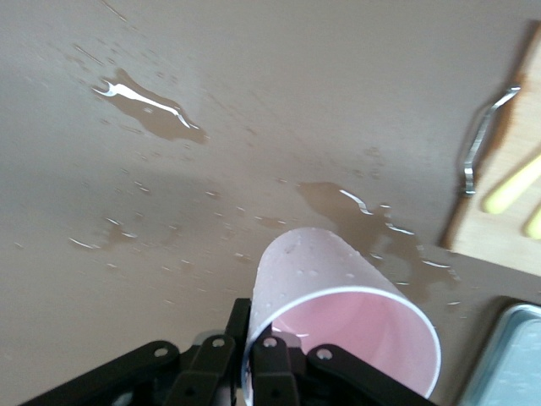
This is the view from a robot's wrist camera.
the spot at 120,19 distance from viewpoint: 29.2 cm.
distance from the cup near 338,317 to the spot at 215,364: 10.9 cm.
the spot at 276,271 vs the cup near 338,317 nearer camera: The spot at 276,271.
